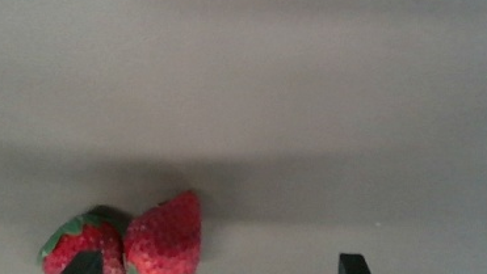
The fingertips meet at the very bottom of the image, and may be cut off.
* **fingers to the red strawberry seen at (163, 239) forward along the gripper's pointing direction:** 2.8 cm
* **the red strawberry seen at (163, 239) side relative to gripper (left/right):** left
